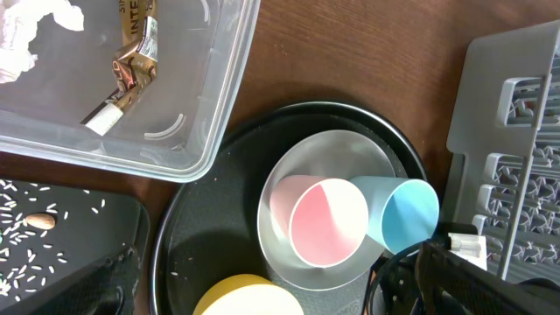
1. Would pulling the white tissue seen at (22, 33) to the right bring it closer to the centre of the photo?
yes
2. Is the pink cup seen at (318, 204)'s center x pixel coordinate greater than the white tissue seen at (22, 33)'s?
yes
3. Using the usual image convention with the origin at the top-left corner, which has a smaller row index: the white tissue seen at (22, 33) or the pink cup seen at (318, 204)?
the white tissue
